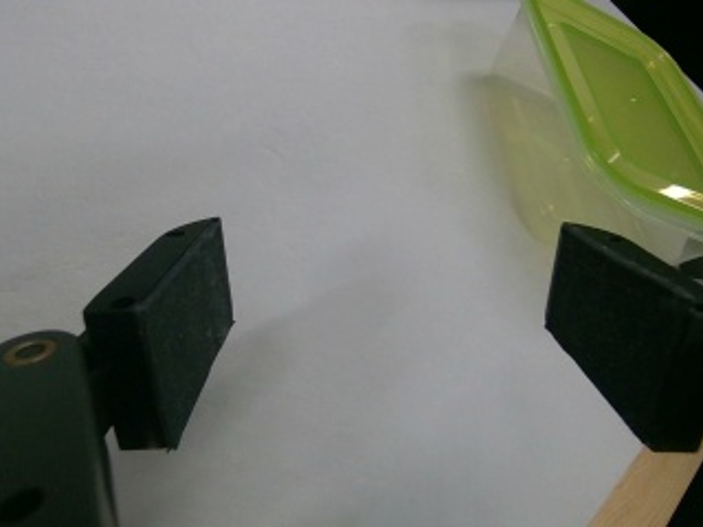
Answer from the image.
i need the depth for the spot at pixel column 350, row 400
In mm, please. 137 mm
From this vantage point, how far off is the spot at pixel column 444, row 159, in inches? 8.7 in
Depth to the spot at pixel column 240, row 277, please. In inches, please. 5.7 in
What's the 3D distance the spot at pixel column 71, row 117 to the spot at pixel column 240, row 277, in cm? 7.3 cm
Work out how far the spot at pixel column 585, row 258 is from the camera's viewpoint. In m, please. 0.095 m
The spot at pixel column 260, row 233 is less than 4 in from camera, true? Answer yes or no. no
